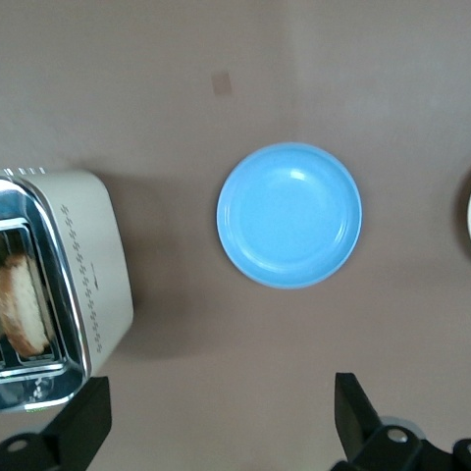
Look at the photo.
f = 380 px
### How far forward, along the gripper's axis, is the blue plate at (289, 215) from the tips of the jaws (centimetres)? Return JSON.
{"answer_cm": 38.1}

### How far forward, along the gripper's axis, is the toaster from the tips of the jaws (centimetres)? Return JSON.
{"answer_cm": 27.9}

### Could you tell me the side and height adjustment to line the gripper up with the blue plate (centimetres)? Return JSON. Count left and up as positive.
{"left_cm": -6.7, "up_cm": 6.3}

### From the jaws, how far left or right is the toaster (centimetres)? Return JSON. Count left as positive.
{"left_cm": 17.0}

